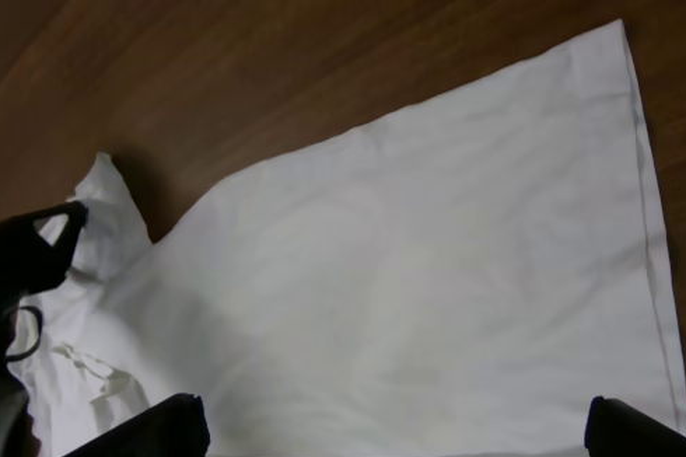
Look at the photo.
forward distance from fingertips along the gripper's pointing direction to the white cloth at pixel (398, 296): 21 centimeters
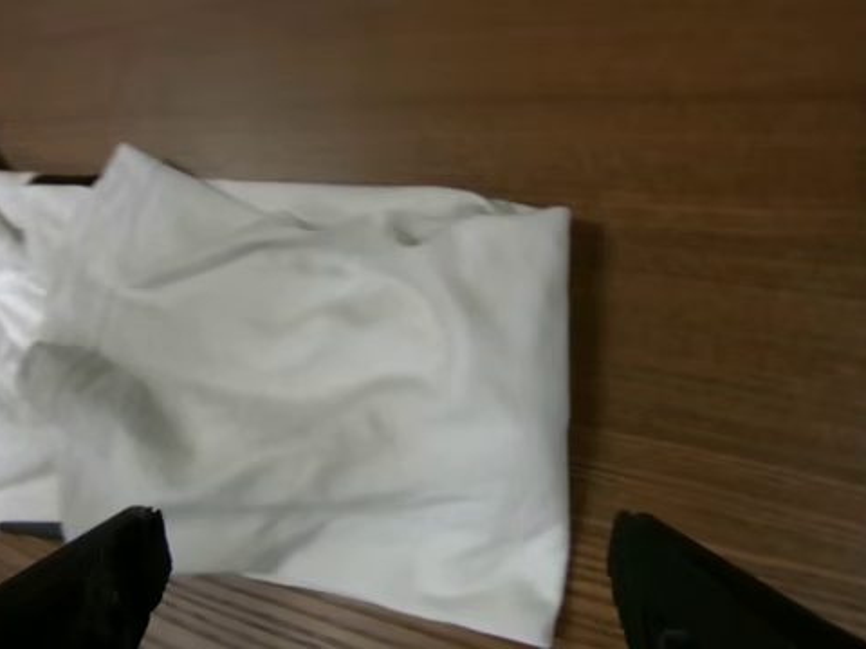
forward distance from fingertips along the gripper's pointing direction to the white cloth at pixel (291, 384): 14 centimeters
